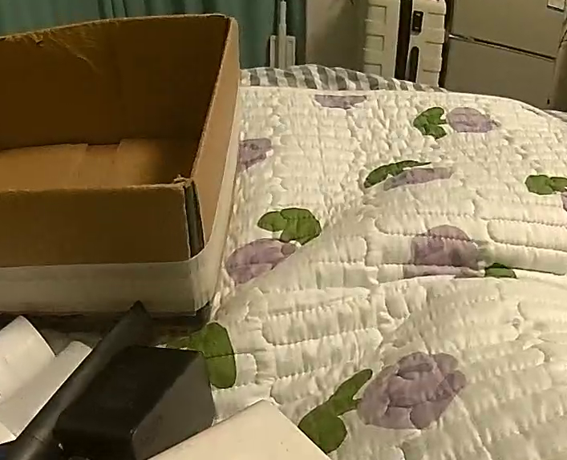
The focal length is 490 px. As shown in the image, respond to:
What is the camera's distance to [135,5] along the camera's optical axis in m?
2.043

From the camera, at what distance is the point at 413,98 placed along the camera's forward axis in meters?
0.433

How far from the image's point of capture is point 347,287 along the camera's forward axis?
25.2 centimetres

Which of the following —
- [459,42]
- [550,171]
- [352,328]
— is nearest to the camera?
[352,328]

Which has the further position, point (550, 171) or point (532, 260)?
point (550, 171)

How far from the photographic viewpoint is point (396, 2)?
1480 millimetres

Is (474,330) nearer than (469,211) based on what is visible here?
Yes

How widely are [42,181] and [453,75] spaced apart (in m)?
1.557

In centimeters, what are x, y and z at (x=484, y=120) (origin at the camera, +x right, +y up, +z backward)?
(17.2, 10.1, -39.8)

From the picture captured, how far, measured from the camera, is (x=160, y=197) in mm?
187

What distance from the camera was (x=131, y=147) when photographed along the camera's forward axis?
37.8 cm

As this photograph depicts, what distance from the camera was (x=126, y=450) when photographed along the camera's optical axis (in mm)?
159

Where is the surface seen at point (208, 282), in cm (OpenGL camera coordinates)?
(-3.7, -2.6, -24.1)

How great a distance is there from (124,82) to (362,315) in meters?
0.241

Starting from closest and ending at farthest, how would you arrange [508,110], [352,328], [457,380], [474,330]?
[457,380] → [474,330] → [352,328] → [508,110]

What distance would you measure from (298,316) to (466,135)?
0.770 feet

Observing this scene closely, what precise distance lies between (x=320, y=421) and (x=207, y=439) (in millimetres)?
96

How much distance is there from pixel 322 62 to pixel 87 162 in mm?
1881

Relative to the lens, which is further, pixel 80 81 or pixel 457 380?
pixel 80 81

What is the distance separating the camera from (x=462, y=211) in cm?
26.9

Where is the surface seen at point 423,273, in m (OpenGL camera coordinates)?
(0.075, -0.021, -0.258)

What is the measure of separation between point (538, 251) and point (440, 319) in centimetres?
9.0

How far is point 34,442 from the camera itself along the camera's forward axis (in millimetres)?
159
